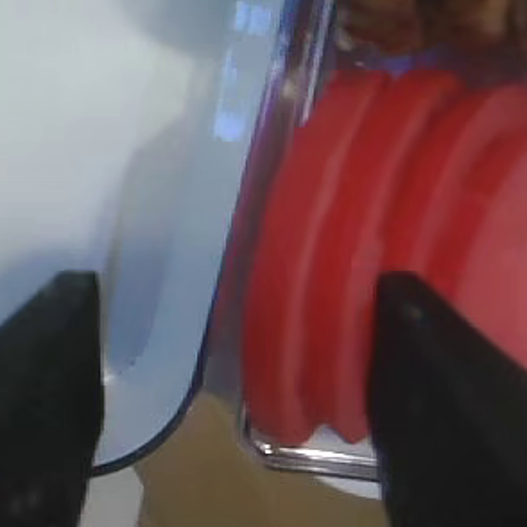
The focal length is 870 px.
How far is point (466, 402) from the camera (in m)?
0.08
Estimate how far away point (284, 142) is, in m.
0.18
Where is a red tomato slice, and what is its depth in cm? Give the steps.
Pixel: (302, 194)
Opposite edges: (264, 432), (342, 71)
Size in the image = sqrt((342 - 264)**2 + (432 - 71)**2) = 369 px
True size ~ 7.4 cm
Distance = focal length * true size / size in the image = 870 * 7.4 / 369 = 17.4 cm
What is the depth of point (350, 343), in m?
0.17
